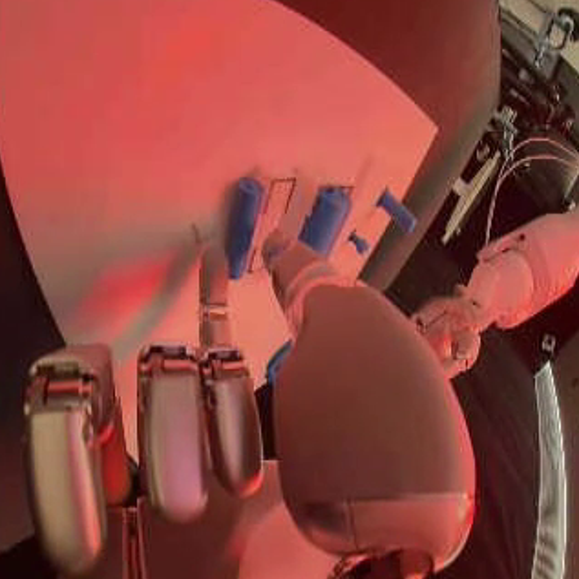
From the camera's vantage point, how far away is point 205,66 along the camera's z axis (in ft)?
0.258

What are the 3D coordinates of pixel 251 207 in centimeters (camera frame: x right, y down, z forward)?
(-2.0, -3.5, 12.6)

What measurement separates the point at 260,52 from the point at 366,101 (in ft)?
0.322

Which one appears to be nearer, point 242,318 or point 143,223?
point 143,223

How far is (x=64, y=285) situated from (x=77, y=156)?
0.048m

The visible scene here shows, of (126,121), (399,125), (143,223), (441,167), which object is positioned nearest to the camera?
(126,121)

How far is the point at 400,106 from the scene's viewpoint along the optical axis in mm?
190

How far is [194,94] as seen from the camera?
82mm

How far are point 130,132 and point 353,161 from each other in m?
0.165

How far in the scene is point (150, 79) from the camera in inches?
2.64

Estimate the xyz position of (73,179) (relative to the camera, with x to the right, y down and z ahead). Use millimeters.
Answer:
(-76, -34, 64)

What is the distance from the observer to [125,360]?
0.442ft

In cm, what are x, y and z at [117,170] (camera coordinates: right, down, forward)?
(-6.5, -3.9, 7.6)

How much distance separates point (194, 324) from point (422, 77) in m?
0.268

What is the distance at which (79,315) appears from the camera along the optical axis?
9.3 cm

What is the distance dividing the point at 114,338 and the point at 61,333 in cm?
3.3

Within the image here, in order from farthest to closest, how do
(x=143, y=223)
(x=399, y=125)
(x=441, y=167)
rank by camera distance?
(x=441, y=167) → (x=399, y=125) → (x=143, y=223)

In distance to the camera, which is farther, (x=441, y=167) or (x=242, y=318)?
(x=441, y=167)

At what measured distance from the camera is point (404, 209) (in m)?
0.239

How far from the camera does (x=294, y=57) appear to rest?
0.102m

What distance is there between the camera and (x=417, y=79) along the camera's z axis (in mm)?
181

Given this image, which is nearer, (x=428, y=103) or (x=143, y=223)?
(x=143, y=223)

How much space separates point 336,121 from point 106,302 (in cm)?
16.3
